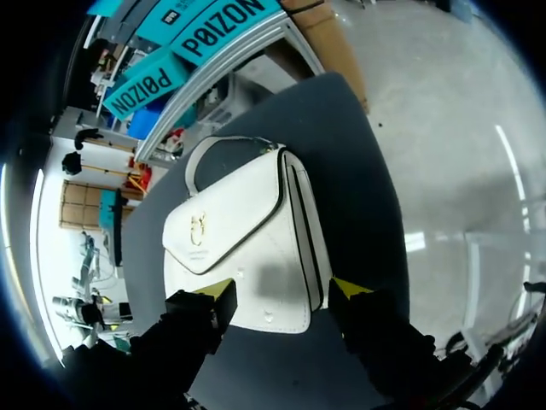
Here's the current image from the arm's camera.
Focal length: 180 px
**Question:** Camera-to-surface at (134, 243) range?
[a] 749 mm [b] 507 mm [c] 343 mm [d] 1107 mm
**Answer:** [b]

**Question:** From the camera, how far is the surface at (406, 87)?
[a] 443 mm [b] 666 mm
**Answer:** [b]

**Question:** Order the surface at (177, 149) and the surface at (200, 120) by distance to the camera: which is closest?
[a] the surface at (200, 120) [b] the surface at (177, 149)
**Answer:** [a]

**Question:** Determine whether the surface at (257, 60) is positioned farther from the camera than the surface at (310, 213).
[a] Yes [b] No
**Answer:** [a]

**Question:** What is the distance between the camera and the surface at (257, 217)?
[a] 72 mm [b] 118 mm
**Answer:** [b]

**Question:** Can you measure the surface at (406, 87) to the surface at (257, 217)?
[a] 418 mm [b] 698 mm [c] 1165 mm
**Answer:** [c]

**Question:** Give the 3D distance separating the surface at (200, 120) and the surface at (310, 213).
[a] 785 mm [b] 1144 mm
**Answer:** [b]

